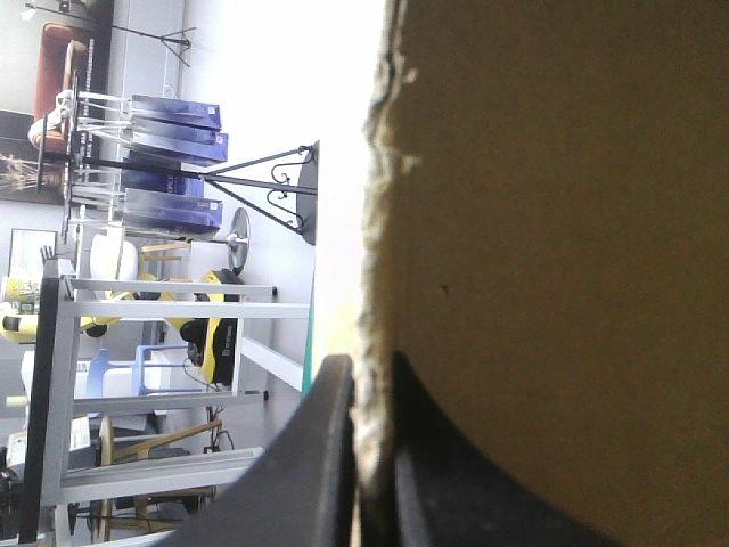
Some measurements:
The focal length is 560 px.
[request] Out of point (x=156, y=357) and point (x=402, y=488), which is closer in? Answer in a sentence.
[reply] In the depth comparison of point (x=156, y=357) and point (x=402, y=488), the closer one is point (x=402, y=488).
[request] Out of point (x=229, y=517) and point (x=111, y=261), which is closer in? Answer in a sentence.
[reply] In the depth comparison of point (x=229, y=517) and point (x=111, y=261), the closer one is point (x=229, y=517).
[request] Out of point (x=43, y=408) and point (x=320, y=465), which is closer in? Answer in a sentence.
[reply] In the depth comparison of point (x=43, y=408) and point (x=320, y=465), the closer one is point (x=320, y=465).
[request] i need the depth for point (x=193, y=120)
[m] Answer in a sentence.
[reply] In this image, the depth of point (x=193, y=120) is roughly 3.02 metres.
